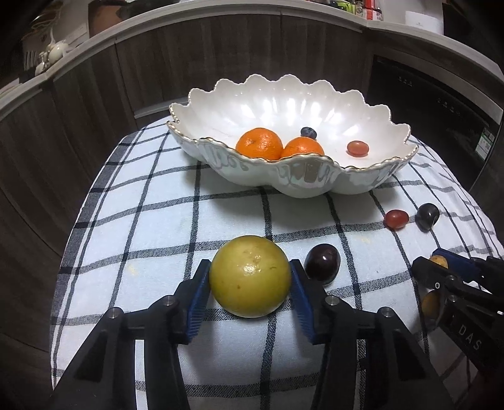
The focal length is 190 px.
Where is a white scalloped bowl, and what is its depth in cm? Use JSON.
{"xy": [207, 127], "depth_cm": 22.8}
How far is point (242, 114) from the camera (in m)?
0.27
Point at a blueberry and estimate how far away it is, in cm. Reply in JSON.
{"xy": [307, 131], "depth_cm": 22.2}
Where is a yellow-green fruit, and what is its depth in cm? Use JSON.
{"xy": [249, 271], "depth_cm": 8.8}
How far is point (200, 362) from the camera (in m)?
0.09
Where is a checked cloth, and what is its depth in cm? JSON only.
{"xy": [158, 211], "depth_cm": 16.8}
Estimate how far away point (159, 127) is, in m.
0.29
